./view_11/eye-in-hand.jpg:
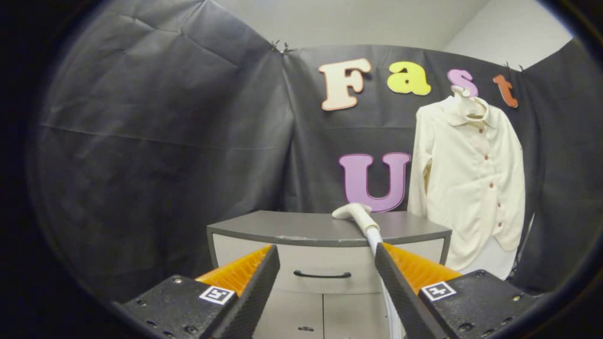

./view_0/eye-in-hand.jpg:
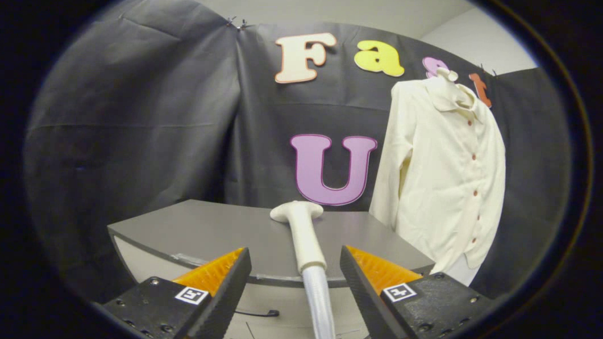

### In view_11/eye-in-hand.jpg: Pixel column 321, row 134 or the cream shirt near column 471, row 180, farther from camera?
pixel column 321, row 134

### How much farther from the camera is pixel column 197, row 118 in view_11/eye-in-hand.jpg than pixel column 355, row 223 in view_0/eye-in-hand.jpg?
177mm

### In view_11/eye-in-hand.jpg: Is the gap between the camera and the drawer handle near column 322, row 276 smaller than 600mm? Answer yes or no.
yes

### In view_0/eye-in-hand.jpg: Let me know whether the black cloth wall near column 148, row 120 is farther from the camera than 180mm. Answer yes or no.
yes

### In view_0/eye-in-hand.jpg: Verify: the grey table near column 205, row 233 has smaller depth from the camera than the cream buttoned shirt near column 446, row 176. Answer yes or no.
yes

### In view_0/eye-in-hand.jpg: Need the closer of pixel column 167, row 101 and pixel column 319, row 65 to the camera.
pixel column 167, row 101

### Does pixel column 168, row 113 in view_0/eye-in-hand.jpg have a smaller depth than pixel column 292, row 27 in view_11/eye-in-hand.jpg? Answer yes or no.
yes

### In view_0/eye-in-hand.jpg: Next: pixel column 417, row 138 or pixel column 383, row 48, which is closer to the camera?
pixel column 417, row 138

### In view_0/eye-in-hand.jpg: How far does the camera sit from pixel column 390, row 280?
84mm

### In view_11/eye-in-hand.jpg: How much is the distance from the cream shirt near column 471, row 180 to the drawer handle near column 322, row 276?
494mm

